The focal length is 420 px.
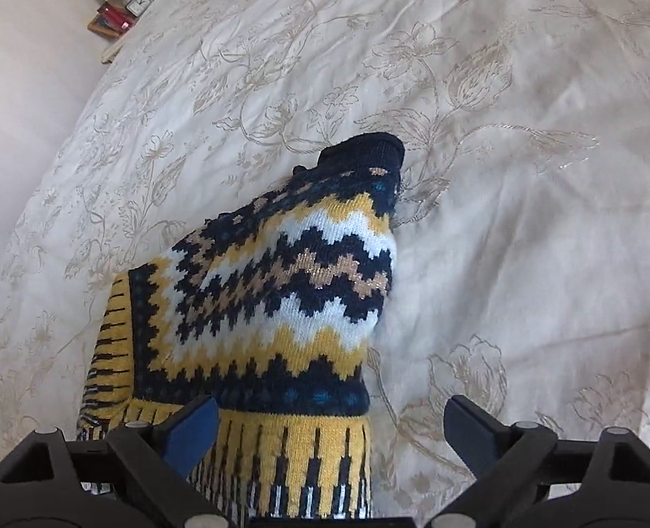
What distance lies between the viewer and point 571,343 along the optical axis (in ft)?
0.529

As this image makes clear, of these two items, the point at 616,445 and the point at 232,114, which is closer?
the point at 616,445

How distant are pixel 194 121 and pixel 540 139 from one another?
384 millimetres

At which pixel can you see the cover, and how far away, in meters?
(579, 218), 0.182 meters

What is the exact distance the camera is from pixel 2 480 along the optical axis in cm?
5.7

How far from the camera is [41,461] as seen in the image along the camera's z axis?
71mm

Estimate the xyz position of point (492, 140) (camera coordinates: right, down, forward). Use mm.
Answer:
(99, -76, 229)

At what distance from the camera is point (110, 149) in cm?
60.6

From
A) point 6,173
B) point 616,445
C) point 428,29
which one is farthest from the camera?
point 6,173

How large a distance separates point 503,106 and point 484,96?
19mm

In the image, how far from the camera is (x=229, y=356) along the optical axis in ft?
0.709

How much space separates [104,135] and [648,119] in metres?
0.770

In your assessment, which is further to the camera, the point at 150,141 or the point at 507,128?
the point at 150,141

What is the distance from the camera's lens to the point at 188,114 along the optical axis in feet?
1.576

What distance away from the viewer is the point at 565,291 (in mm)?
173

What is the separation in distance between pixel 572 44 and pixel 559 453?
0.267 m

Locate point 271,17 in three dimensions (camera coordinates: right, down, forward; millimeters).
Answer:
(-73, -337, 493)

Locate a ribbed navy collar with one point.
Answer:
(367, 149)

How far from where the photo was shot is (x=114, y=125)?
65.2 centimetres
